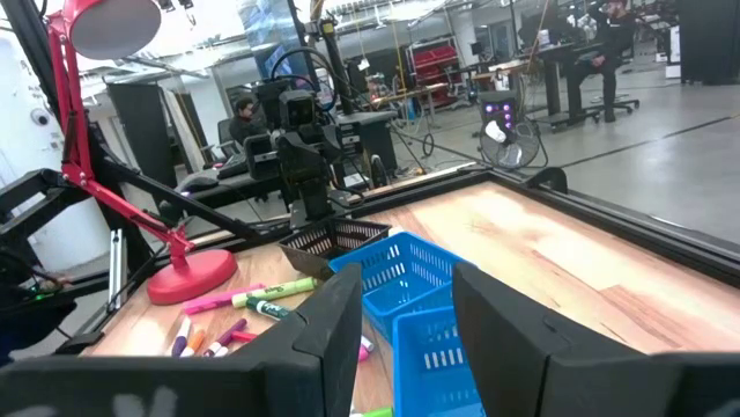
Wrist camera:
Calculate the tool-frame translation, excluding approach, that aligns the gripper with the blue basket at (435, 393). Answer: 4.0cm right; 18.9cm down
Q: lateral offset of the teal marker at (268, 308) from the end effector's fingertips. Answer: 14.2cm left
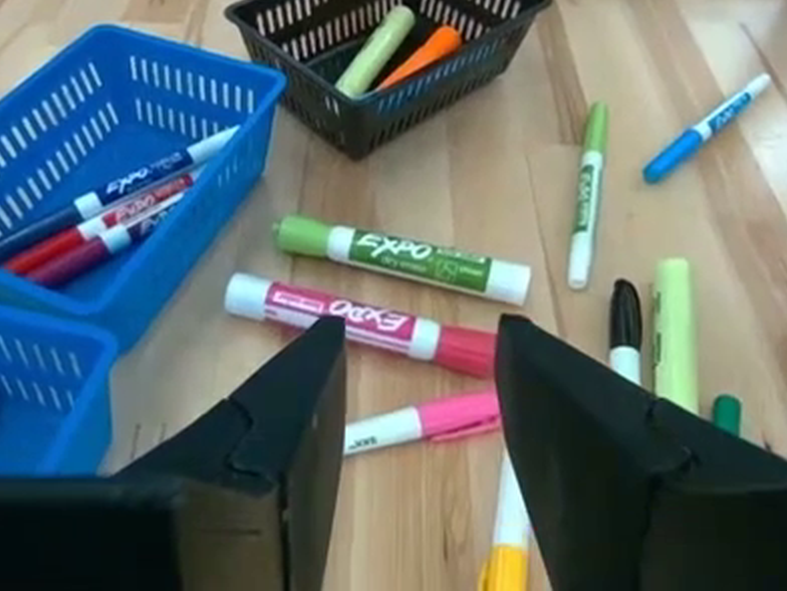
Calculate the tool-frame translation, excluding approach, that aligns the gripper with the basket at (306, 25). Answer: 4.7cm left; 4.0cm up
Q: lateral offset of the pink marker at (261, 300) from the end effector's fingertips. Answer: 5.5cm left
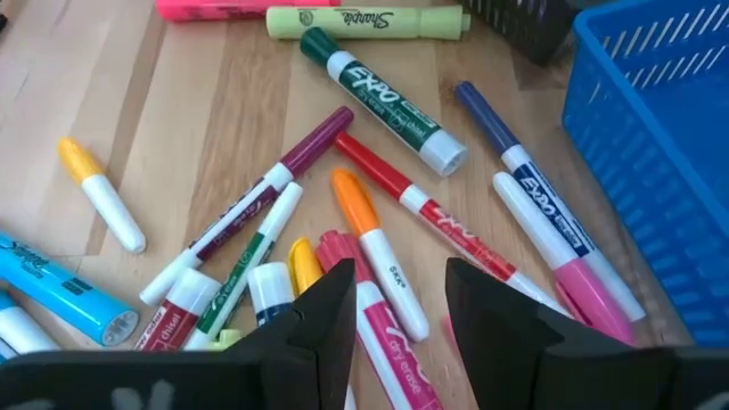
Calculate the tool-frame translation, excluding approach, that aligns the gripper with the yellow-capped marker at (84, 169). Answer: 16.2cm left; 0.6cm up
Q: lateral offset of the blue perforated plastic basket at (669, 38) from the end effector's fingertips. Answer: 12.5cm right
